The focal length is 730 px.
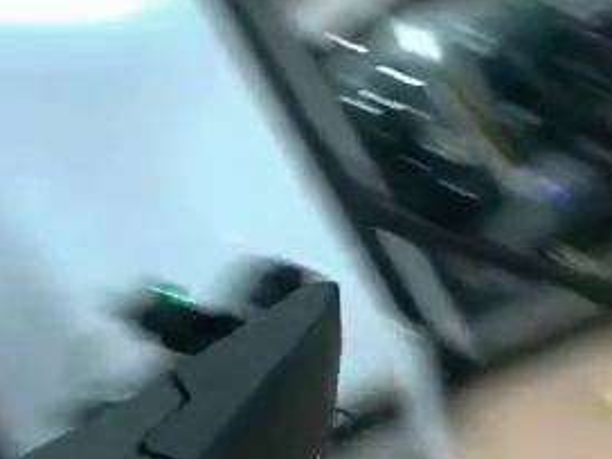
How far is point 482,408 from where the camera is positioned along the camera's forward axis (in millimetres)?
725

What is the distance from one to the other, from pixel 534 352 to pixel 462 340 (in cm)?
9.0

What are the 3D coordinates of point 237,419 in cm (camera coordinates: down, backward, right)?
(1.7, -6.9, -0.6)

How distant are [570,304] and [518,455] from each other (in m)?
0.244

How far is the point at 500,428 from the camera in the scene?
0.664 meters

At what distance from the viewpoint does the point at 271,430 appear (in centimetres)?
7.7

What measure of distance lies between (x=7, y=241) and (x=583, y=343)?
631 millimetres

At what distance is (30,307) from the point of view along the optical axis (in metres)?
0.853

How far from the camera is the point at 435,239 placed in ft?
2.545

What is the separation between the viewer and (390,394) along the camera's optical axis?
867mm

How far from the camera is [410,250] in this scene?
0.838m

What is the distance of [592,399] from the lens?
607 mm

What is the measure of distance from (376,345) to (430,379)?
2.98 inches

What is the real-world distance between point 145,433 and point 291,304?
0.035 metres

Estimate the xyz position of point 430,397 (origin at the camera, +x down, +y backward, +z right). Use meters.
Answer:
(0.183, -0.799, 0.138)

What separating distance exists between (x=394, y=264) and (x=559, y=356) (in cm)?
21.0

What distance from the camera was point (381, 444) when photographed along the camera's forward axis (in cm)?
80.6

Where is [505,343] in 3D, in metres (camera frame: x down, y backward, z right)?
(0.127, -0.800, 0.223)
